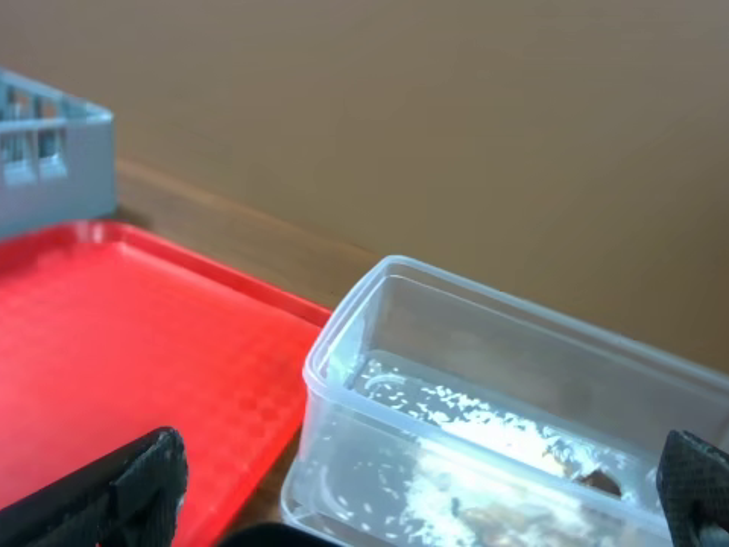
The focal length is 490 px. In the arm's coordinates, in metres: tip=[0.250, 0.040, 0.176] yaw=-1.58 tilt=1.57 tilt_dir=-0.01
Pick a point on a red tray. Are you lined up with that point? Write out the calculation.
Red tray: pixel (114, 339)
Spot straight below the gripper: below the image
Error right in the image ≈ -0.176 m
Error up in the image ≈ 0.234 m
Image right, in the arm's axes = (cos(yaw), sin(yaw)) = (cos(-1.58), sin(-1.58)) = (-0.009, -1.000)
Image up, in the arm's axes = (-sin(yaw), cos(yaw)) = (1.000, -0.009)
Move = error right × image right + error up × image up = -0.176 × (-0.009, -1.000) + 0.234 × (1.000, -0.009) = (0.236, 0.174) m
Goal = tip + move = (0.250, 0.040) + (0.236, 0.174) = (0.486, 0.214) m
Distance to move = √(0.236² + 0.174²) = 0.293 m
Lined up (within 0.02 m)? 0.293 ≥ 0.02, so no
